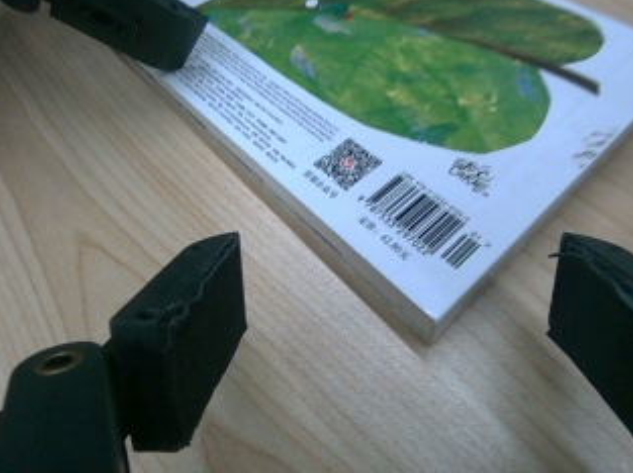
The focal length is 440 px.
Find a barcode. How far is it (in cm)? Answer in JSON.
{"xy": [407, 205], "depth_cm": 11.7}
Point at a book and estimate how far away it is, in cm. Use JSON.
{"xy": [413, 112], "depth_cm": 13.5}
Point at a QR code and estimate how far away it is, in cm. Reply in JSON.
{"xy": [348, 164], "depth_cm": 12.6}
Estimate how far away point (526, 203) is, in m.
0.115
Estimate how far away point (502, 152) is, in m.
0.124
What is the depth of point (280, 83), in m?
0.147
